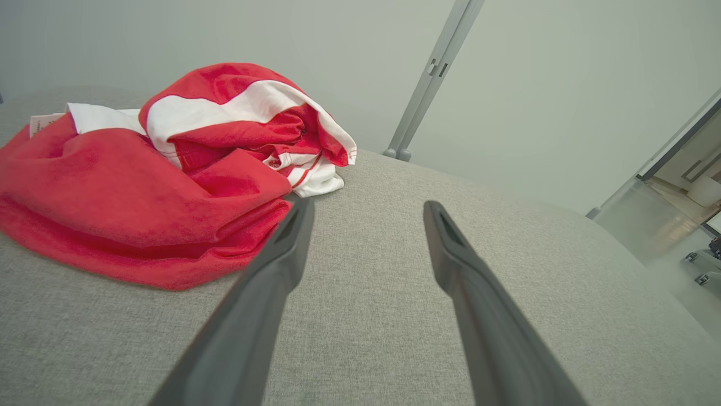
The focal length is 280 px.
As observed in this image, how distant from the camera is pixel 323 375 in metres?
0.177

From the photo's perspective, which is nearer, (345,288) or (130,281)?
(130,281)

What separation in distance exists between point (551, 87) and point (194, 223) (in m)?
0.909

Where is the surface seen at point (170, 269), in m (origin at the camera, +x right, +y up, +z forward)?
(-0.124, -0.048, 0.176)

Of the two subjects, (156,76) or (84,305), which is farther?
(156,76)

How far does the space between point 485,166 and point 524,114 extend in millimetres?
189

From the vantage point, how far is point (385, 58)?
0.631 meters

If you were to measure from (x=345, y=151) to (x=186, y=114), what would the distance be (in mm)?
165

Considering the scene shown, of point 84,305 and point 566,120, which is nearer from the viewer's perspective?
point 84,305

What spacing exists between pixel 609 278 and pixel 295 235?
0.521 m

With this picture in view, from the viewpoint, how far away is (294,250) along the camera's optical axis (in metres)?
0.082

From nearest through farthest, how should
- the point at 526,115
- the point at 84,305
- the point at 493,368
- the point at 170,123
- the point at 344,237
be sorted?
1. the point at 493,368
2. the point at 84,305
3. the point at 170,123
4. the point at 344,237
5. the point at 526,115

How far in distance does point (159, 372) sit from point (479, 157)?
89.6 cm

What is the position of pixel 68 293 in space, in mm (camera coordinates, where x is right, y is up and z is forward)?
(-179, -60, 157)

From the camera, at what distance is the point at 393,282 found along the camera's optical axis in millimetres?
248

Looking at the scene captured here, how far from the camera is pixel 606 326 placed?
0.309 meters

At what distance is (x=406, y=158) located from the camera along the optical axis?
82.3 centimetres

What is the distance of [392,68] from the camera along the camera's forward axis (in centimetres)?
64.8

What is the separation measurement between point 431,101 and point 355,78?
0.217 metres

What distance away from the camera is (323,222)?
27.3cm

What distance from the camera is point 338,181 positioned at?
0.315 meters

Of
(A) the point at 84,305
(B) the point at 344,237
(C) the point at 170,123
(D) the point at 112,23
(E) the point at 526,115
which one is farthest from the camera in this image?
(E) the point at 526,115

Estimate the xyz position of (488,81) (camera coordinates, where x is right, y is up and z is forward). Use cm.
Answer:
(33.8, 30.0, 71.2)
